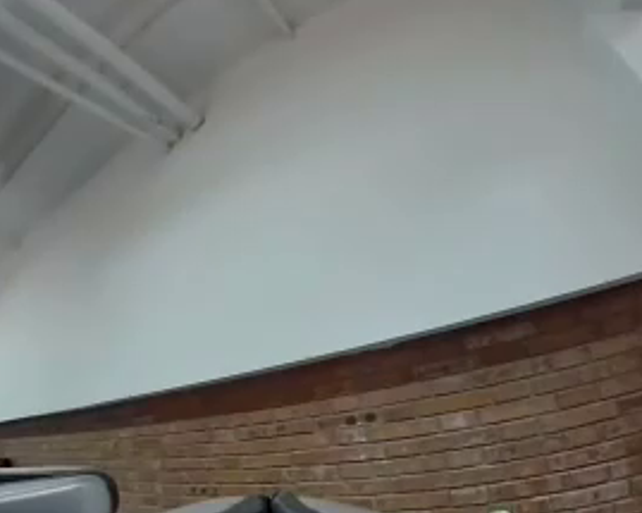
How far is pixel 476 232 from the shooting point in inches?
47.57

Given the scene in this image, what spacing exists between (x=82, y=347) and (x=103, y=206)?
1028 millimetres

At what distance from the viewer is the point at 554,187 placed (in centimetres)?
114.4

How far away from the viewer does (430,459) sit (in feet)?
3.727

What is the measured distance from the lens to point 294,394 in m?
1.426

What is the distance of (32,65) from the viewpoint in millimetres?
1503

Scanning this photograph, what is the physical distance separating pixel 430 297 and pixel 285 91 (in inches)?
50.83

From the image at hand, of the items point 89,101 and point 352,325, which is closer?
point 352,325

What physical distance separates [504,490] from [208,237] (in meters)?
1.640

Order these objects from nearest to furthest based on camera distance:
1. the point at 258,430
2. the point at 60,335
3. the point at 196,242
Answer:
the point at 258,430
the point at 196,242
the point at 60,335

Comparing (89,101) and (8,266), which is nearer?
(89,101)

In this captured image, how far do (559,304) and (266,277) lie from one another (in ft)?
3.661

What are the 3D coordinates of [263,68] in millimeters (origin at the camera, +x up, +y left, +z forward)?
(1094, 301, 1978)

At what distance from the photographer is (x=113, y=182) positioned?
234.6cm

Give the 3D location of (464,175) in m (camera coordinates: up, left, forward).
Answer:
(0.298, -0.516, 1.289)

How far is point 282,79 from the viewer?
1870 mm

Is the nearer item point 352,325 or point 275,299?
point 352,325

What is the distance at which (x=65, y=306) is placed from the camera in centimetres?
217.6

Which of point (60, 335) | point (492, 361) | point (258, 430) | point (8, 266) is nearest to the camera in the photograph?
point (492, 361)

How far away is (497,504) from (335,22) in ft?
7.589

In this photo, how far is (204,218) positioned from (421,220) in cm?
106.9

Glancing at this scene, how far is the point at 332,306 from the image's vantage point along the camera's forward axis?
1.333 metres

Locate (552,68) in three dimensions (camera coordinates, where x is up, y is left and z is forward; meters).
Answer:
(0.750, -0.908, 1.272)
